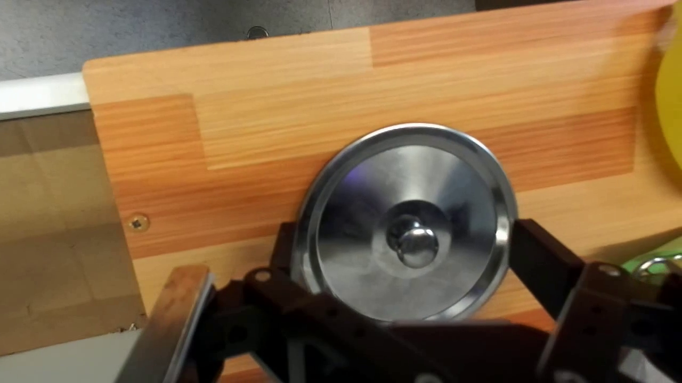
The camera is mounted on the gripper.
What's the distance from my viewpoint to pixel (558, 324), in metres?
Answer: 0.087 metres.
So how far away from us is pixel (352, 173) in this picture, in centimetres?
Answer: 15.9 centimetres.
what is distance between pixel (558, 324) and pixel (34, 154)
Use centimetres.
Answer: 26.7 centimetres.
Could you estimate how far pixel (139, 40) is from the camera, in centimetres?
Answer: 64.0 centimetres.
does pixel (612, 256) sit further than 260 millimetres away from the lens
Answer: No.
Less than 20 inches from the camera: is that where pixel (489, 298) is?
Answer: Yes.
